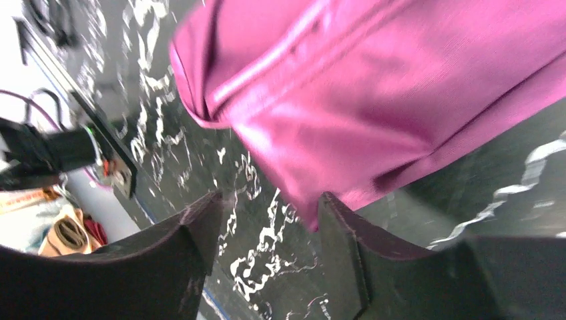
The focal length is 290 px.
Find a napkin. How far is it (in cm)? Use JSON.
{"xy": [374, 101], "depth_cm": 15.6}
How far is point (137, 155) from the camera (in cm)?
38.0
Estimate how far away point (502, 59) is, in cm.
11.4
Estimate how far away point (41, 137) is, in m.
0.38
